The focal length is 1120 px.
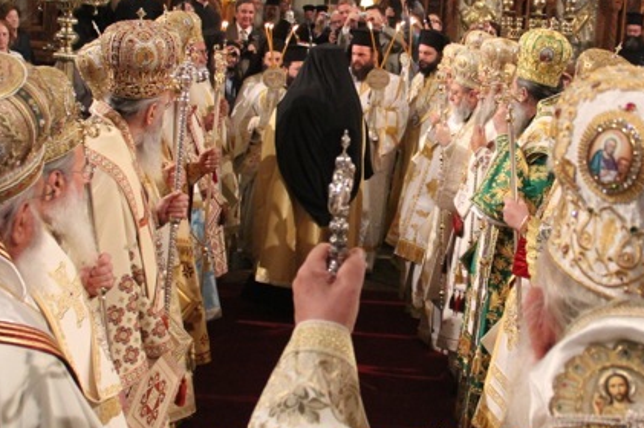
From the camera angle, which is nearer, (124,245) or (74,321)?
(74,321)

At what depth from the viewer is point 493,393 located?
4052 mm

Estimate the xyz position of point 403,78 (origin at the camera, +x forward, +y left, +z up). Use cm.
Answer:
(900, -65, 109)

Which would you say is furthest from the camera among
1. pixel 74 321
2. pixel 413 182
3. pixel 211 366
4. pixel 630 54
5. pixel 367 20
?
pixel 630 54

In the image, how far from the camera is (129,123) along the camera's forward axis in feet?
13.5

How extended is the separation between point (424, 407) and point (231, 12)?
28.5 ft

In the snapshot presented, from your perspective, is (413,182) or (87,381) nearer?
(87,381)

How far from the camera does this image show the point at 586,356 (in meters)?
1.36

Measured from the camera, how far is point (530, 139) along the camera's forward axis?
4.56m

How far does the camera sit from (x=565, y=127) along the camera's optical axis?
1.44 m

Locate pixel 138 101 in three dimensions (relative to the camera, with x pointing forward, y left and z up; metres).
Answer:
(4.09, 0.65, 0.41)

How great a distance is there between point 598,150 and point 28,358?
1.13 metres

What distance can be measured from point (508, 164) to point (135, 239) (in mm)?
1710

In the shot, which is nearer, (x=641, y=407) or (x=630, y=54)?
(x=641, y=407)

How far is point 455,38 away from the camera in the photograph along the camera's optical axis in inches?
575

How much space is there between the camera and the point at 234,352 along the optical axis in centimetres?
680

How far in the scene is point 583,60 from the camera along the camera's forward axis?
4.96 m

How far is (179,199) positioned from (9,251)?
2000 mm

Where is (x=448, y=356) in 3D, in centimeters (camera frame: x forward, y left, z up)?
(686, -77, -87)

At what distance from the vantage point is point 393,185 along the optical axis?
9304 mm

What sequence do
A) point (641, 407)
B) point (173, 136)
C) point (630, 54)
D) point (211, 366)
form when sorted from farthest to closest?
point (630, 54) → point (211, 366) → point (173, 136) → point (641, 407)

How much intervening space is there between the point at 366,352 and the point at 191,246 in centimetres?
192

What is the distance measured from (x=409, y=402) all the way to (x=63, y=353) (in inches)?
167
